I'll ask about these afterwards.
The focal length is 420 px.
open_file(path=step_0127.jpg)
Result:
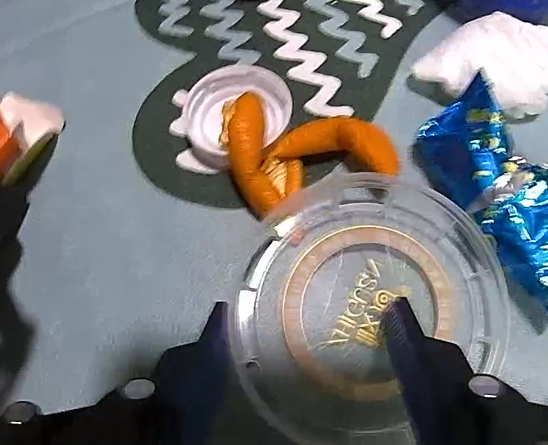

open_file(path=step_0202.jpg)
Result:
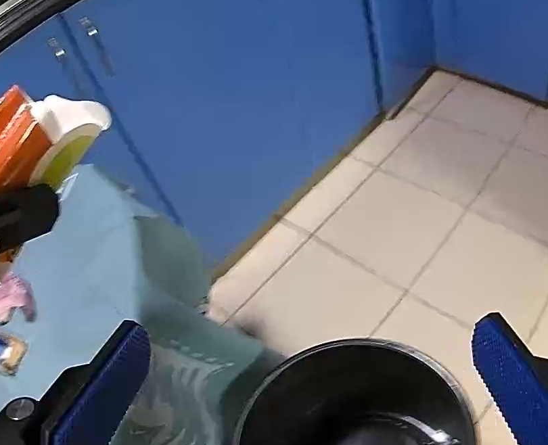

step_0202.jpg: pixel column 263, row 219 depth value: 109.3 cm.
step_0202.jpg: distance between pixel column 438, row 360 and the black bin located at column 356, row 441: 33.8 cm.
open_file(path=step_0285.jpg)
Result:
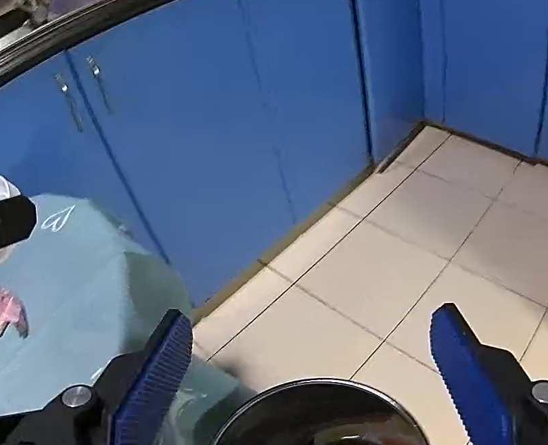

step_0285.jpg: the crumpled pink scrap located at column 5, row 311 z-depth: 34.3 cm.
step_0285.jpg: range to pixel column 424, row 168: 133.0 cm.
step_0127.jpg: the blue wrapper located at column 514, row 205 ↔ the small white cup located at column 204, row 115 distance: 11.4 cm.
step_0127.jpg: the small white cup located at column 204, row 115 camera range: 15.2 cm.
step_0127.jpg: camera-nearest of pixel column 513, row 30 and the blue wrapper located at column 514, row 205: The blue wrapper located at column 514, row 205.
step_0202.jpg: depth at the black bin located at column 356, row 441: 51.3 cm.
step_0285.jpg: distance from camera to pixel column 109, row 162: 73.2 cm.
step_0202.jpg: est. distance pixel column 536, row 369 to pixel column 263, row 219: 102.3 cm.
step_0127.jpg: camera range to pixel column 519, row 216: 11.5 cm.
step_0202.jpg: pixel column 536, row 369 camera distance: 7.5 cm.
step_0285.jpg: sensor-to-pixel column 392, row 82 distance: 123.1 cm.
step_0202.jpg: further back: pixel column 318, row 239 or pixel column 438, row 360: Pixel column 318, row 239.
